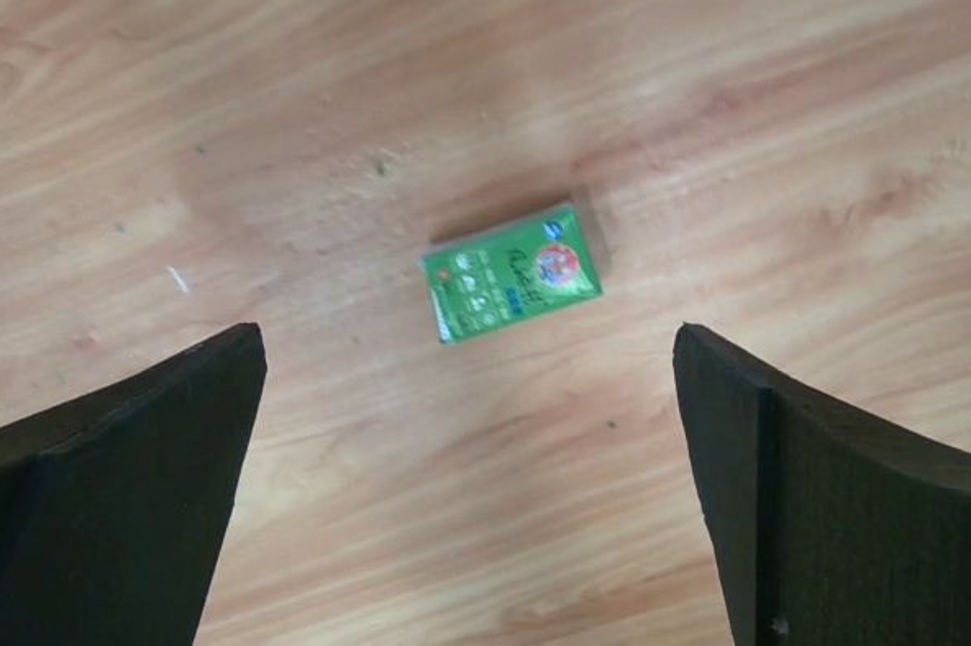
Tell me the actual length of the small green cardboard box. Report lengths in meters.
0.057 meters
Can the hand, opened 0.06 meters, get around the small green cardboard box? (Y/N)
Y
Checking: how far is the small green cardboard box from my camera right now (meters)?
0.246 meters
